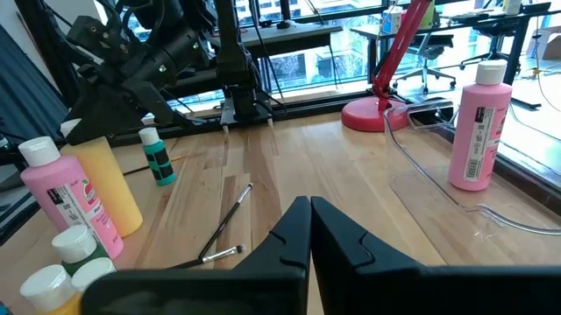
depth of the yellow bottle at x=94, y=153 (centimeters) = 33.4
the yellow bottle at x=94, y=153 offset from gripper (L/R) (centimeters; positive means right) = -23.8
jaw tip to the white cap at x=38, y=149 distance (centimeters) = 31.1
the pink paint bottle at x=486, y=95 from fingertips, gripper axes (centimeters; use signs: + is right and up and forward) = [21.7, 0.9, 23.1]
